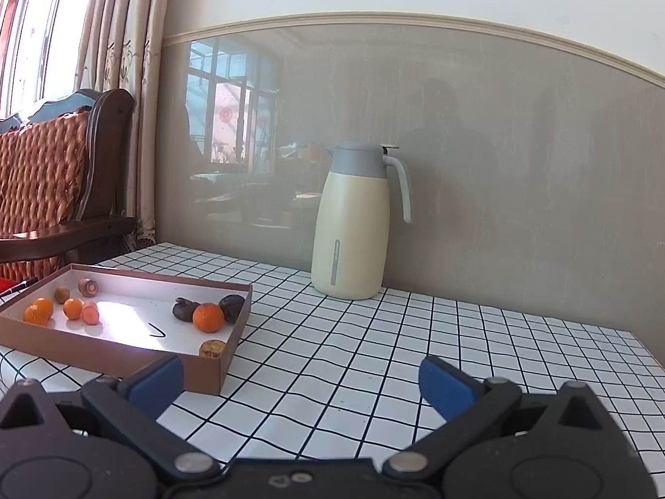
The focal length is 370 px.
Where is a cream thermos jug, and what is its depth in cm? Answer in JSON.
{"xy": [354, 223], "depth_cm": 59.6}
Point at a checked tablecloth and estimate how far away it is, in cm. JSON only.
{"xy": [408, 356], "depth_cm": 46.3}
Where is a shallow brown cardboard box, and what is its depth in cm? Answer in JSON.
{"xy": [116, 356], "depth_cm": 34.2}
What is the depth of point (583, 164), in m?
0.528
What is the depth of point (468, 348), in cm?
48.8
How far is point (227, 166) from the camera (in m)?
0.812
